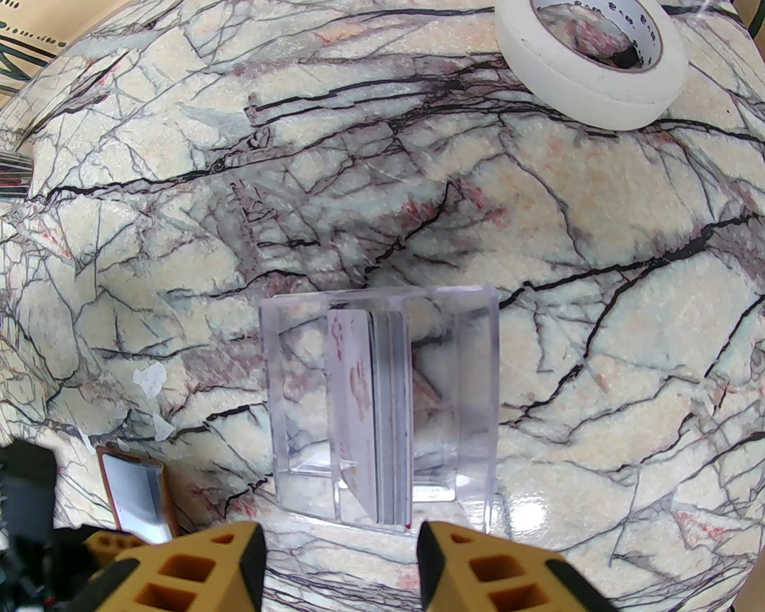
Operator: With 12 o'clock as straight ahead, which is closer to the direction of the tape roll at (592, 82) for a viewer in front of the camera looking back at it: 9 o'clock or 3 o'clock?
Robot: 9 o'clock
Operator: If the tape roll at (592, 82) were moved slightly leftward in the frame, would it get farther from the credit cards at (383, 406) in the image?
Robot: no
